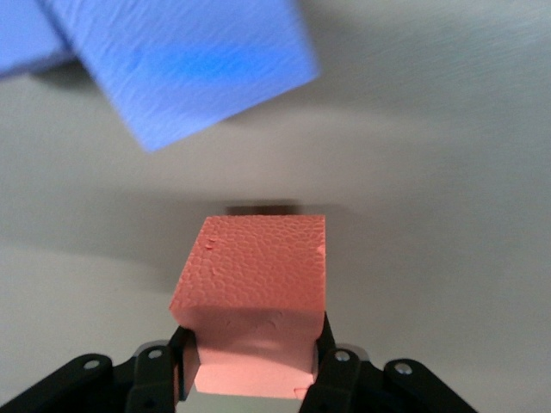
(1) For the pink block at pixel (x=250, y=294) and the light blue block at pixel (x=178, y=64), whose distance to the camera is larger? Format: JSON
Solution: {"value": "pink block"}
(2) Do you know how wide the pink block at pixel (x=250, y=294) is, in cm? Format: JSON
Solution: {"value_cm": 5.7}
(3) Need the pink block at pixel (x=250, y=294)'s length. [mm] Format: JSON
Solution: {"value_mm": 83}
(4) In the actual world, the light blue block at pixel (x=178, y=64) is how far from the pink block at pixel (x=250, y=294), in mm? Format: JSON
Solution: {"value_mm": 81}
